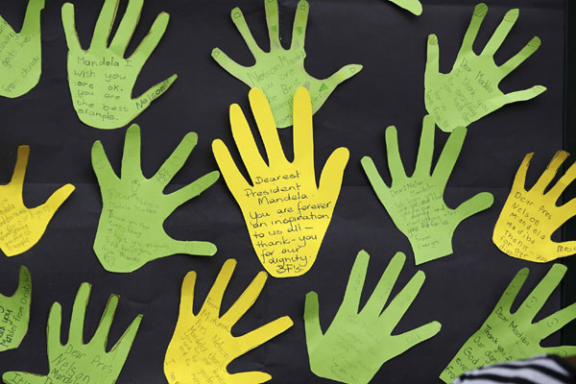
### real length of the yellow paper hand cutout near (281, 187)?
[A] 17.7 centimeters
[B] 8.6 centimeters
[C] 36.4 centimeters
A

### How wide is the yellow paper hand cutout near (281, 187) where the fingers would close on it?
[A] 10.4 centimeters
[B] 5.0 centimeters
A

### 21 centimeters: is the green paper hand cutout near (424, 194) wider than that?
[A] No
[B] Yes
A

### i need the depth for the green paper hand cutout near (424, 194)
[A] 94.8 centimeters
[B] 201.8 centimeters
[C] 429.4 centimeters
A

